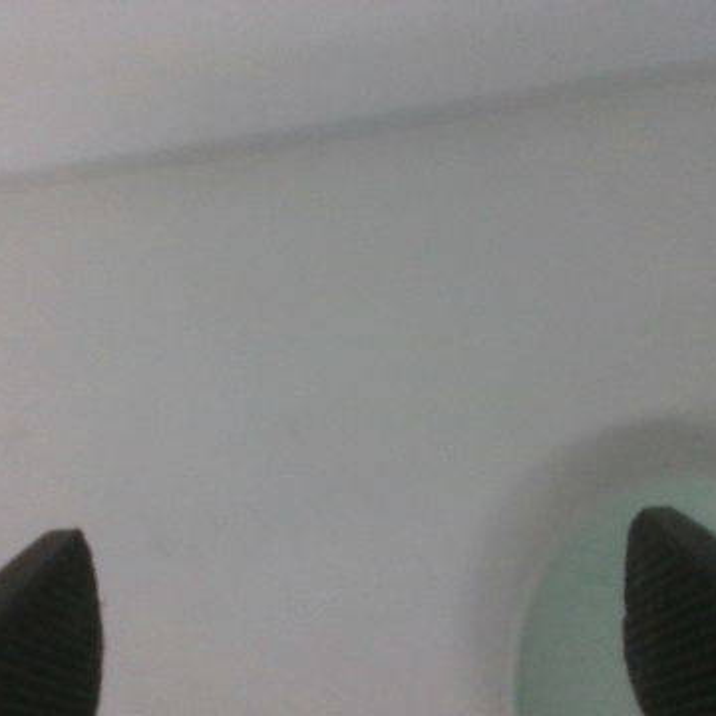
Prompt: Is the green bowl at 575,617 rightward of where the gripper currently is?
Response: Yes

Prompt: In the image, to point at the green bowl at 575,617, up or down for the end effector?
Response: down

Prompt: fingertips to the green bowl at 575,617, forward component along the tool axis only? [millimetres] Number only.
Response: 193

